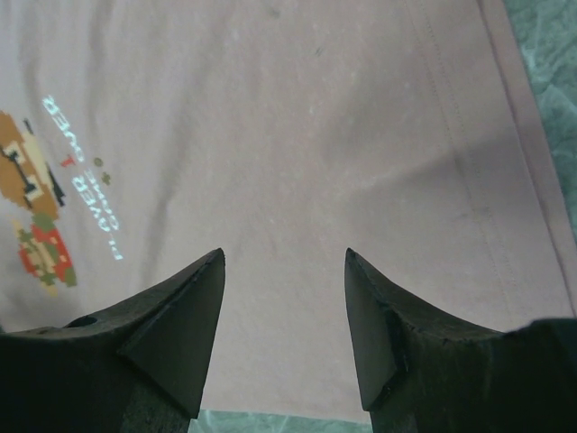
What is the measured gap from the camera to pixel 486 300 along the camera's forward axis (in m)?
0.19

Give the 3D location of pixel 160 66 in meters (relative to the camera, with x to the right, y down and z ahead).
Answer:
(-0.089, -0.098, 0.232)

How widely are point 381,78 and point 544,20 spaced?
0.220ft

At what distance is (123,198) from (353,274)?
23.7 centimetres

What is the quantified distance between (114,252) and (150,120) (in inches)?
5.41

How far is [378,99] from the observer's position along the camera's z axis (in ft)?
0.58

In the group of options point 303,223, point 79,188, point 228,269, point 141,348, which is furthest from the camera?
point 79,188

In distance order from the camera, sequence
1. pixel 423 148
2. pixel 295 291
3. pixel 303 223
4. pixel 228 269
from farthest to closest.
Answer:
1. pixel 228 269
2. pixel 295 291
3. pixel 303 223
4. pixel 423 148

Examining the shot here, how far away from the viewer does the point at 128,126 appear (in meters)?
0.26

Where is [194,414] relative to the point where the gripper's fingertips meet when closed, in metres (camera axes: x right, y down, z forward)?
(-0.025, 0.042, -0.043)

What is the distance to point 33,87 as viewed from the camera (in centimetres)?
29.8

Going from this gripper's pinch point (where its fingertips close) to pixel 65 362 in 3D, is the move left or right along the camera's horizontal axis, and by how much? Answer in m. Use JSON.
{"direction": "left", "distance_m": 0.026}

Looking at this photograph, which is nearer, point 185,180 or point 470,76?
point 470,76

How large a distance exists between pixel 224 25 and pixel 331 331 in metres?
0.20

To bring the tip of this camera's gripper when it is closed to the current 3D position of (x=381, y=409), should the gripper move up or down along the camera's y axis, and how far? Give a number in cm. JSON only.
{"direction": "down", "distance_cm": 2.7}

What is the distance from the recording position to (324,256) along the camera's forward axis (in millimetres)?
222

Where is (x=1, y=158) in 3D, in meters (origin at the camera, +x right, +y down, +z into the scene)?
(-0.299, -0.057, 0.356)

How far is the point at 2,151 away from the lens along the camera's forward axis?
0.35 m

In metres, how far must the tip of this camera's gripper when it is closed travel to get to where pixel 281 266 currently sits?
0.09

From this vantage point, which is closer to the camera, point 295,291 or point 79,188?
point 295,291

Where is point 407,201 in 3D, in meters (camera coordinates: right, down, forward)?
(0.059, -0.007, 0.188)

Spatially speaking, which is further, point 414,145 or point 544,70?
point 414,145

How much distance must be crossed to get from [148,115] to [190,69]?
0.172 ft

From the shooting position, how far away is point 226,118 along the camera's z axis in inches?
8.72

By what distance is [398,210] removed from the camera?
19.2 centimetres

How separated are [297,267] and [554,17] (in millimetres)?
179

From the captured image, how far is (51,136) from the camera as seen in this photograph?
1.007 ft
